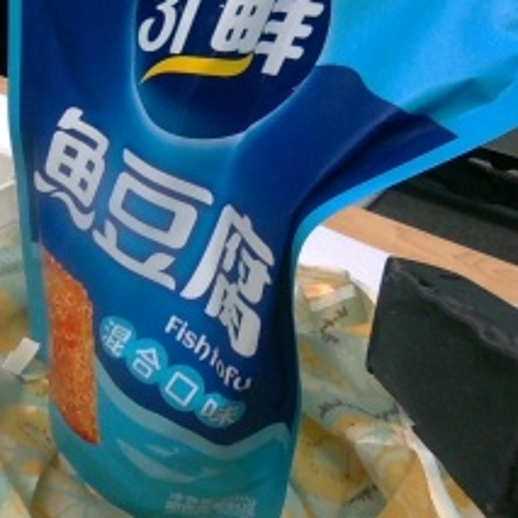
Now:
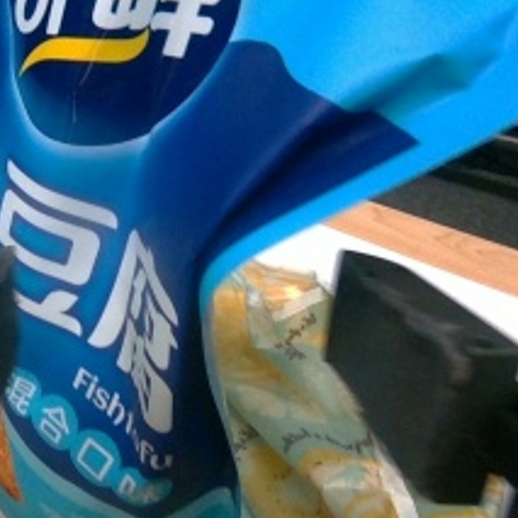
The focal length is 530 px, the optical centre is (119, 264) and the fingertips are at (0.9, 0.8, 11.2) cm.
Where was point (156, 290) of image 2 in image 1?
[252, 243]
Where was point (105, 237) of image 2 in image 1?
[201, 211]
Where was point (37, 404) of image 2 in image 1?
[132, 347]
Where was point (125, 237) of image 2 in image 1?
[218, 211]
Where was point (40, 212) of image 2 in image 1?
[151, 189]
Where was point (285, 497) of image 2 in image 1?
[319, 461]
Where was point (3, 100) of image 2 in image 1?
[122, 102]
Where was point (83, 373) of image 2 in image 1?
[175, 320]
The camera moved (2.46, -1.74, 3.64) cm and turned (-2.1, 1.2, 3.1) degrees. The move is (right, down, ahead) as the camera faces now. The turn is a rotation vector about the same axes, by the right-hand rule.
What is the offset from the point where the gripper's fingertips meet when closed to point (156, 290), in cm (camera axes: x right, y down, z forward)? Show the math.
In image 1: (252, 243)
Lens distortion: small
Without the rotation = (252, 243) rotated by (2.1, -1.2, -3.1) degrees = (239, 217)
Disparity in x = 239 - 156 = 83 px
Pixels from centre = 239 - 119 = 120 px
Depth = (focal length * move right - pixels from centre * move ahead) / disparity = (530 * 2.46 - 120 * 3.64) / 83 = (1303.8 - 436.8) / 83 = 867 / 83 = 10.4 cm
Right of the camera = (x - centre x) * depth / focal length = (156 - 119) * 10.4 / 530 = 0.7 cm
Down from the camera = (y - centre y) * depth / focal length = (290 - 264) * 10.4 / 530 = 0.5 cm
From the fingertips = (right, down, depth) - fingertips = (0.7, 0.5, 10.4) - (0.9, 0.8, 11.2) = (-0.2, -0.3, -0.8) cm
Is that point where the fingertips would close? yes
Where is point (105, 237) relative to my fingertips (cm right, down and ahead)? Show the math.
In image 1: (201, 211)
Lens distortion: small
Without the rotation = (201, 211) rotated by (2.1, -1.2, -3.1) degrees = (187, 187)
Disparity in x = 187 - 105 = 82 px
Pixels from centre = 187 - 119 = 68 px
Depth = (focal length * move right - pixels from centre * move ahead) / disparity = (530 * 2.46 - 68 * 3.64) / 82 = (1303.8 - 247.52) / 82 = 1056.28 / 82 = 12.9 cm
Right of the camera = (x - centre x) * depth / focal length = (105 - 119) * 12.9 / 530 = -0.3 cm
Down from the camera = (y - centre y) * depth / focal length = (237 - 264) * 12.9 / 530 = -0.7 cm
From the fingertips = (right, down, depth) - fingertips = (-0.3, -0.7, 12.9) - (0.9, 0.8, 11.2) = (-1.2, -1.5, 1.7) cm
Is that point where the fingertips would close? no
